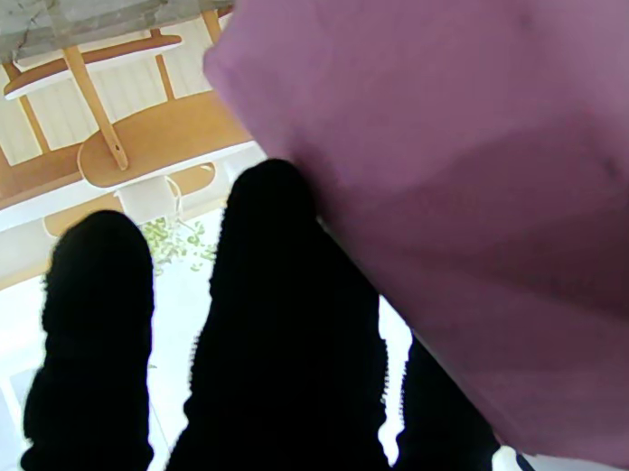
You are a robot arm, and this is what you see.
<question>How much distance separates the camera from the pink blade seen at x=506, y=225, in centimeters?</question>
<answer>Roughly 7.8 centimeters.</answer>
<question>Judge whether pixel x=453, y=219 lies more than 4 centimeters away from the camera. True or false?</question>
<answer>true</answer>
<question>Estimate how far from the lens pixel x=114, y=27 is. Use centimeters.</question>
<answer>Its depth is about 42.4 centimeters.</answer>
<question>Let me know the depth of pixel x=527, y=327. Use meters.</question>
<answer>It's 0.086 meters away.</answer>
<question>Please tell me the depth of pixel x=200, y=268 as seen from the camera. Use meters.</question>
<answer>Pixel x=200, y=268 sits about 0.424 meters away.</answer>
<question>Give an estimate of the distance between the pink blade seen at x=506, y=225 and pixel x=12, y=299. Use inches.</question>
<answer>Looks like 17.0 inches.</answer>
